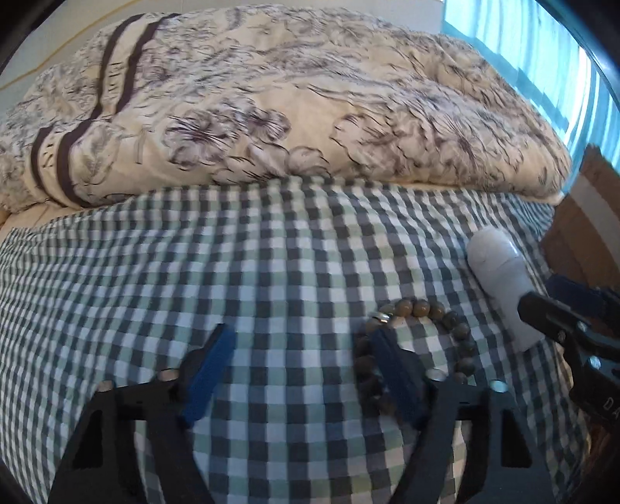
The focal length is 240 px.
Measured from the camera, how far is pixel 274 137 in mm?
186

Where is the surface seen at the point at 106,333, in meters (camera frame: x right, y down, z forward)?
(-0.134, 0.047, 0.120)

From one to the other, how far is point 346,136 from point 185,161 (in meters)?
0.147

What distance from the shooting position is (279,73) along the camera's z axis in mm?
236

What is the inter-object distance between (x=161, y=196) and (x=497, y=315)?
0.996 feet

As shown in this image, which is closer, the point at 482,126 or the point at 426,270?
the point at 426,270

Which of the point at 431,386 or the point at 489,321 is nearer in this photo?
the point at 431,386

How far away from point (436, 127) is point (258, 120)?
0.597 feet

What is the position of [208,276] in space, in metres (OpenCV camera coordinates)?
(-0.062, 0.007, 0.153)

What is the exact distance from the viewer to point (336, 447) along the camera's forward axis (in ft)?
0.295

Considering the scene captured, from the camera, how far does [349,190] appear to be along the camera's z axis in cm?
20.1

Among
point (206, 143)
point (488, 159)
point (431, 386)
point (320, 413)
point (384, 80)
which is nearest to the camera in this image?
point (431, 386)

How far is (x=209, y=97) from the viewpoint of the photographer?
0.207 metres

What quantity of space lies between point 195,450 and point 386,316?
0.131 meters

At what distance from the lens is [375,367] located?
11.5 cm

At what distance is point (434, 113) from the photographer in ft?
0.629

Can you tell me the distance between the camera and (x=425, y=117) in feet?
0.622
